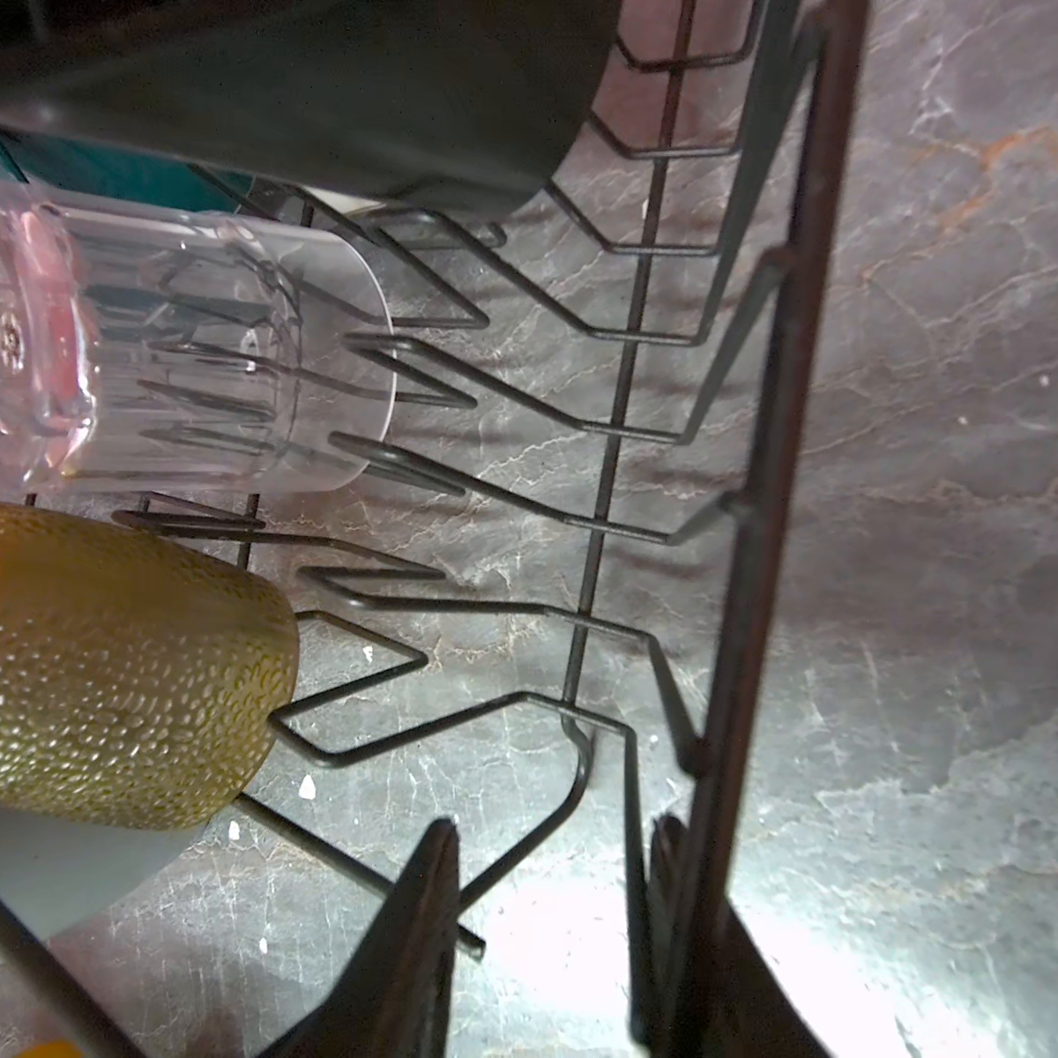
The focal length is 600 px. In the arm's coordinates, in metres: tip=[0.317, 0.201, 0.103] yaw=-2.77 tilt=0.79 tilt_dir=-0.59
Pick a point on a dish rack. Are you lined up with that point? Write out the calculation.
Dish rack: pixel (704, 989)
Spot straight below the gripper: (695, 743)
Error right in the picture ~ 0.032 m
Error up in the picture ~ 0.000 m
Picture right, in the arm's axes = (cos(yaw), sin(yaw)) = (cos(-2.77), sin(-2.77)) = (-0.932, -0.363)
Picture up, in the arm's axes = (-sin(yaw), cos(yaw)) = (0.363, -0.932)
Move = error right * picture right + error up * picture up = 0.032 * (-0.932, -0.363) + 0.000 * (0.363, -0.932) = (-0.030, -0.012) m
Goal = tip + move = (0.317, 0.201) + (-0.030, -0.012) = (0.287, 0.189) m
Length of the move = sqrt((-0.030)**2 + (-0.012)**2) = 0.032 m
Lined up (within 0.02 m)? 0.032 >= 0.02, so no
